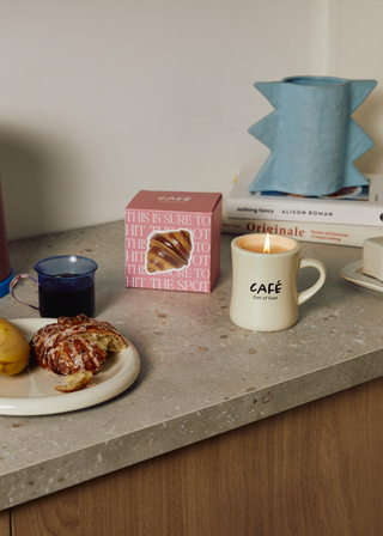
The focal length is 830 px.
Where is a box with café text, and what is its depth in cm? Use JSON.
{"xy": [172, 241], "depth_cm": 106.5}
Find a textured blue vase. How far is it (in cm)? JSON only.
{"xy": [311, 135], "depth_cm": 124.8}
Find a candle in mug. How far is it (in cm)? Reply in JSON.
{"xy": [263, 247], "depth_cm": 101.5}
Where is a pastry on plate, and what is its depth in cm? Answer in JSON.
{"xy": [76, 346], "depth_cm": 87.1}
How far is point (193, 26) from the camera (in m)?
1.356
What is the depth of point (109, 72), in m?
1.299
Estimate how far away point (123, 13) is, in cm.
127.9
